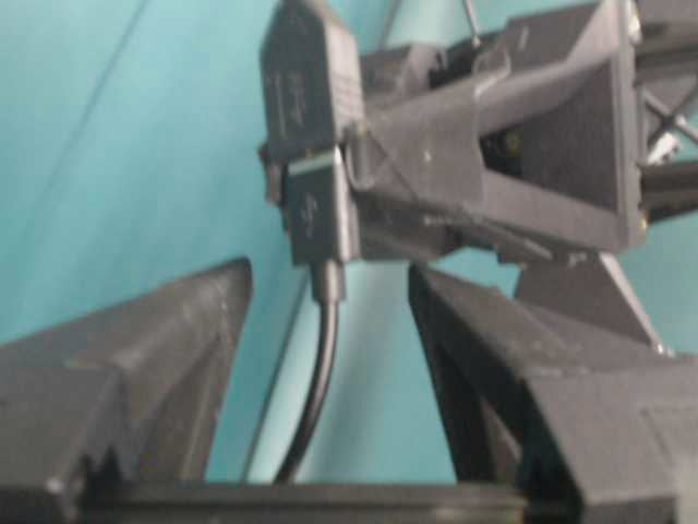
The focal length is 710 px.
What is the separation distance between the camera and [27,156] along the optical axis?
0.29 meters

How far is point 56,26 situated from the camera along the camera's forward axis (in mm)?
292

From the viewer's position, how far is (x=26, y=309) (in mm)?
298

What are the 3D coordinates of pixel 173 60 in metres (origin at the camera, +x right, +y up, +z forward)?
(-0.092, 0.114, 0.381)

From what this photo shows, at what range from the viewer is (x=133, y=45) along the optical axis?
34.4cm

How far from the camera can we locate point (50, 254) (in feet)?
1.01

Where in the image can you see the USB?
(317, 207)

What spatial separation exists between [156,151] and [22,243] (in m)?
0.11

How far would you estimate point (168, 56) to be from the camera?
375 mm

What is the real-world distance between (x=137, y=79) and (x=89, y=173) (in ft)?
0.19

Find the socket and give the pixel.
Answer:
[304,82]

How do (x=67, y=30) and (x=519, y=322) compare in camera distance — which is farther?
(x=67, y=30)

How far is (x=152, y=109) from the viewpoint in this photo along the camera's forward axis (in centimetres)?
36.9

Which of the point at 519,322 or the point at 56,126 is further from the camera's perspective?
the point at 56,126

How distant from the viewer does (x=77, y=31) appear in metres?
0.30

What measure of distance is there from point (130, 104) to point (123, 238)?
0.07 meters

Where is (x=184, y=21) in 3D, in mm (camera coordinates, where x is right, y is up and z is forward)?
(-87, 136, 385)
